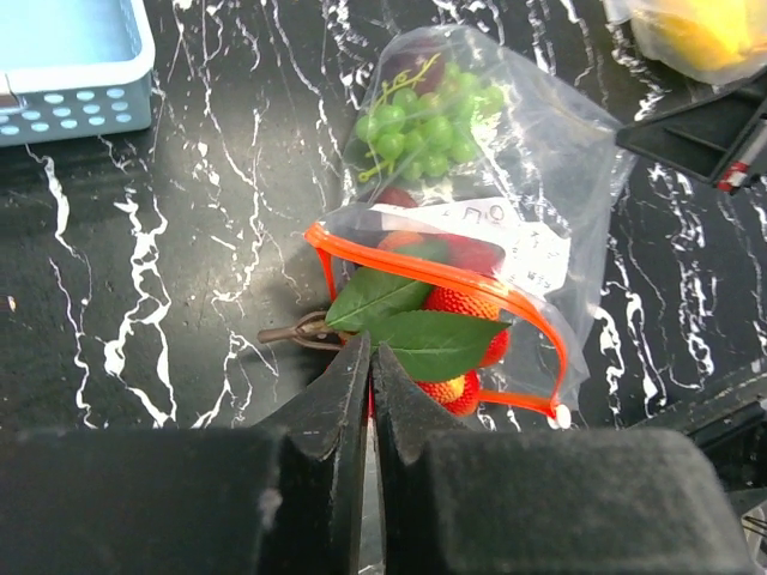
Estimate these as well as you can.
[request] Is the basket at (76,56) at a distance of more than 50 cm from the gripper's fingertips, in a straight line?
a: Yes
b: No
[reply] b
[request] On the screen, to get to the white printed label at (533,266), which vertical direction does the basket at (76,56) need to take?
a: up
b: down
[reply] b
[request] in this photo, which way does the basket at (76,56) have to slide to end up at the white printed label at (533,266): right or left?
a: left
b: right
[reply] b
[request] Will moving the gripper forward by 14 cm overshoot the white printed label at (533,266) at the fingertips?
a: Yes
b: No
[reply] a
